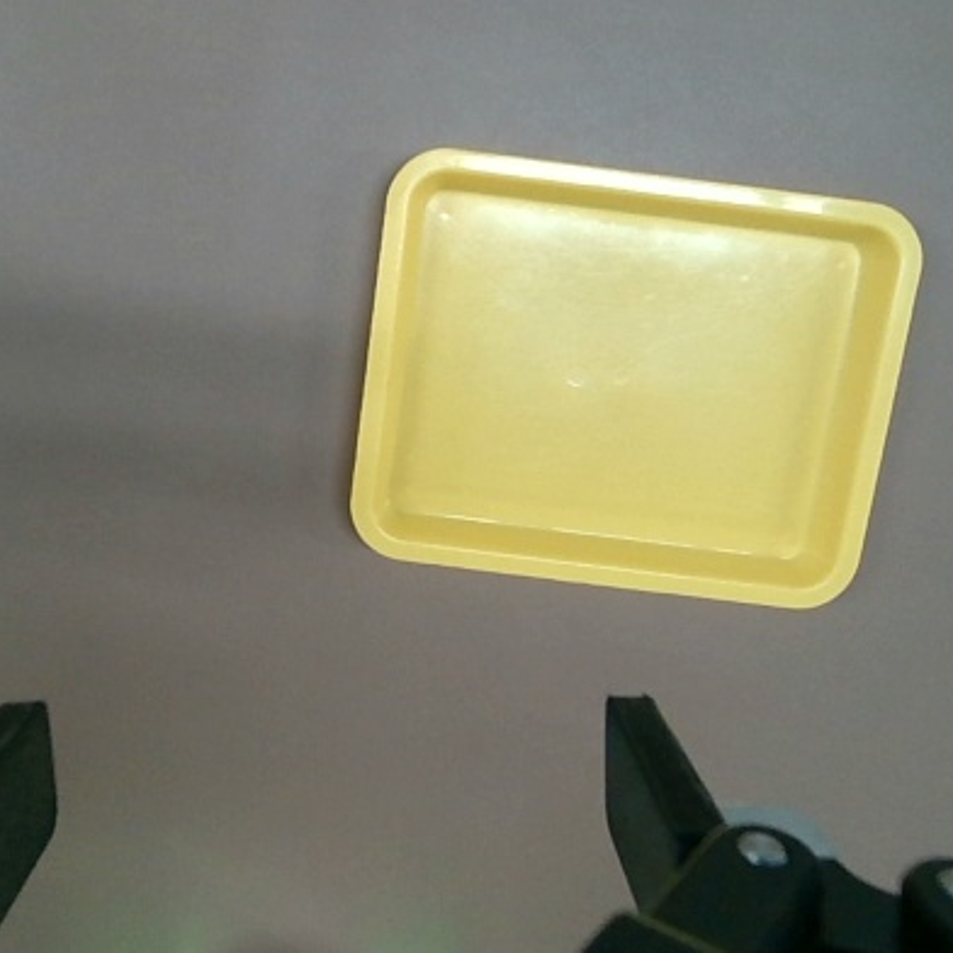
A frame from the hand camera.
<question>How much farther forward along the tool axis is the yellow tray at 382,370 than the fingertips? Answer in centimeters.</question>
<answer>43.6 cm</answer>
